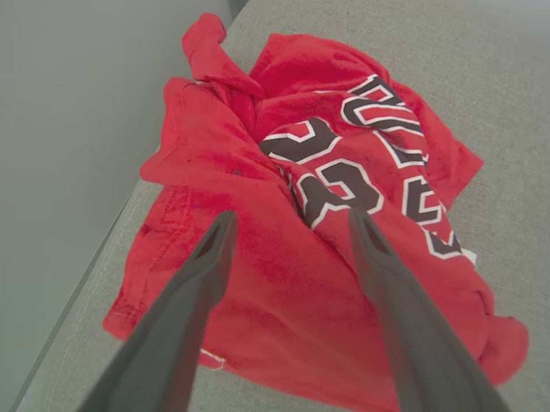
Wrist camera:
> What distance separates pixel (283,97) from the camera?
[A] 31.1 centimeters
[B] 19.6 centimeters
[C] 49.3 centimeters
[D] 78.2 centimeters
[B] 19.6 centimeters
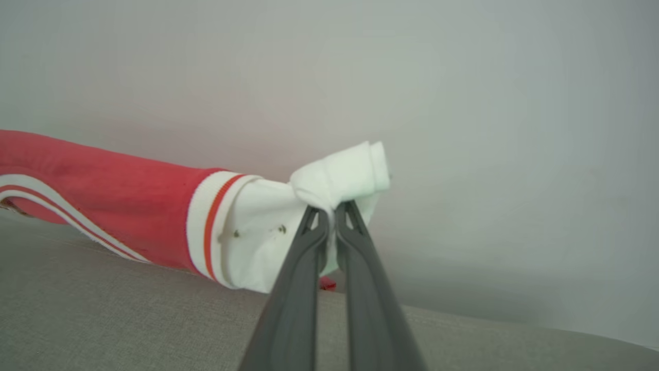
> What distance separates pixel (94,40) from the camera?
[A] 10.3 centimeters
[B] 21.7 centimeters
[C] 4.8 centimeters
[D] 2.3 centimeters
[B] 21.7 centimeters
